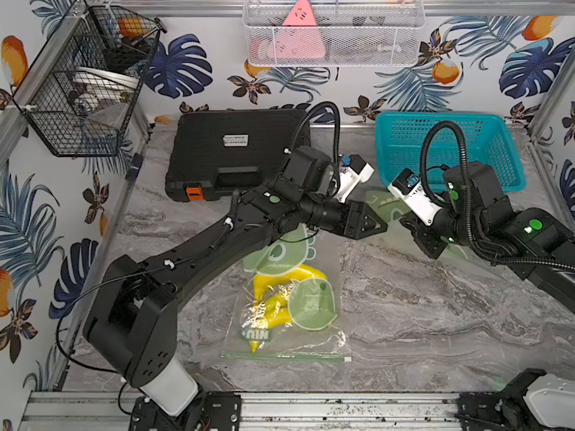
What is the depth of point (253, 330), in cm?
83.3
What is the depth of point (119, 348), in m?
0.46
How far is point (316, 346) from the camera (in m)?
0.84
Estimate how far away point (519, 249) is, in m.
0.50
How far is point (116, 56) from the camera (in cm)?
95.6
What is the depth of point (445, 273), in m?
0.95
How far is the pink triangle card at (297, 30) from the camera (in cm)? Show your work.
Edges: (297, 0), (297, 59)
Real span ≈ 13.1 cm
Span in pixels = 59 - 0 = 59 px
Focal length ≈ 410 px
Distance from the camera = focal length * real span / span in pixels = 410 * 13.1 / 59 = 91.0 cm
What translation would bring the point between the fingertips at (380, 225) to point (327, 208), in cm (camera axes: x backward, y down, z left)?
7.3, -3.9, 10.2
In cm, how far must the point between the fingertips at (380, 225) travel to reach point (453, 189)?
22.2
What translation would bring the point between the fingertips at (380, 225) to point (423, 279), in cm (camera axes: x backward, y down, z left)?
-16.6, 14.3, -12.2
